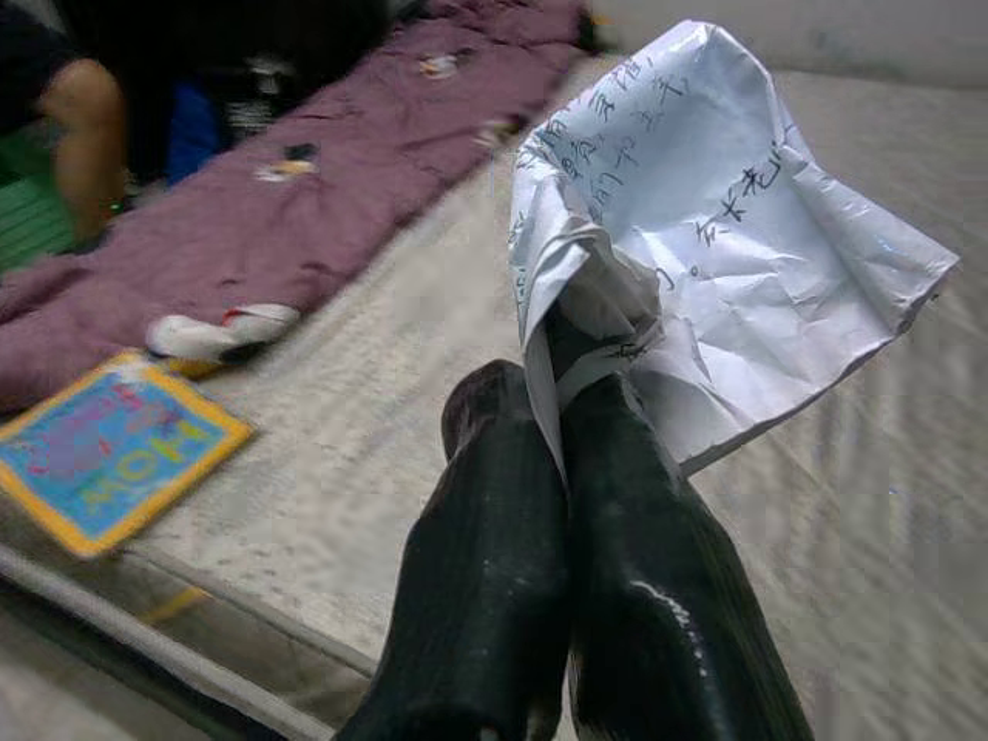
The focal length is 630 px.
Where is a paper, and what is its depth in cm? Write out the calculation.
Location: (681, 223)
Opposite edges: (565, 106), (795, 410)
Size in the image = sqrt((795 - 565)**2 + (410 - 106)**2) = 381 px
Physical size ~ 6.7 cm
Depth = focal length * physical size / size in the image = 630 * 6.7 / 381 = 11.1 cm
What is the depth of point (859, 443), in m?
0.541
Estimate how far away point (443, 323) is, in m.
0.685
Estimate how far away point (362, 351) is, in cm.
65.7
